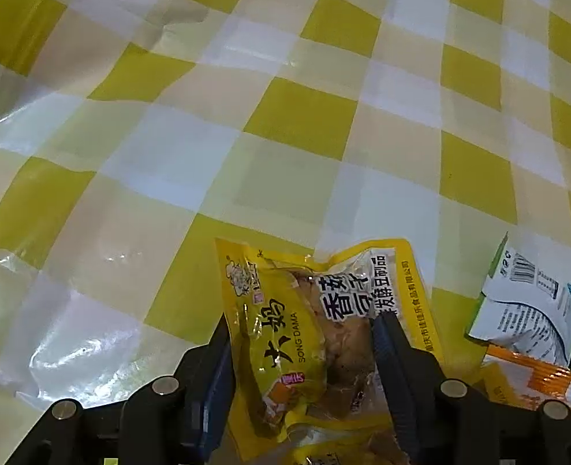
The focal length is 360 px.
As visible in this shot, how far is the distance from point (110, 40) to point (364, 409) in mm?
265

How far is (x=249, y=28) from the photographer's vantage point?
23.5 centimetres

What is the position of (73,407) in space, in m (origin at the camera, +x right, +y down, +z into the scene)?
(-0.051, 0.041, 0.067)

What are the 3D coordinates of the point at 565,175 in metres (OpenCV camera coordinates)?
(0.213, -0.043, 0.209)

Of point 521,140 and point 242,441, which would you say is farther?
point 521,140

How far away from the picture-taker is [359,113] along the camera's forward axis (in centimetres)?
20.7

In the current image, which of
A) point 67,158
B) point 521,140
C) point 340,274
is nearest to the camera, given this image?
point 340,274

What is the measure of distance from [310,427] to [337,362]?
1.23 inches

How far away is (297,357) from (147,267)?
0.08m

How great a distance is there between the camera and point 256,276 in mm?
120

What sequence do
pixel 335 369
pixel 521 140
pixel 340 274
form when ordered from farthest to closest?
pixel 521 140 → pixel 340 274 → pixel 335 369

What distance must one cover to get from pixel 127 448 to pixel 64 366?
0.284ft

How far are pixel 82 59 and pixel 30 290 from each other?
161 millimetres

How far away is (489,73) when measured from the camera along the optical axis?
0.24 metres

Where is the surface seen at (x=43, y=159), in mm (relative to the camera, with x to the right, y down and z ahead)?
(-138, -40, 165)

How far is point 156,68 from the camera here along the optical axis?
0.21 meters

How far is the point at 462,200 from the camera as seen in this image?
0.18 metres

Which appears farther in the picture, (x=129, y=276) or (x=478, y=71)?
(x=478, y=71)

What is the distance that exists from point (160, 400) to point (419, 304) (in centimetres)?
11.5

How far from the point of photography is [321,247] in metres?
0.16

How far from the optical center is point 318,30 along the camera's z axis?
9.48 inches

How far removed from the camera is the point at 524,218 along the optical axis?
0.18 metres

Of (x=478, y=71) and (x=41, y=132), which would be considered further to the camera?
(x=478, y=71)
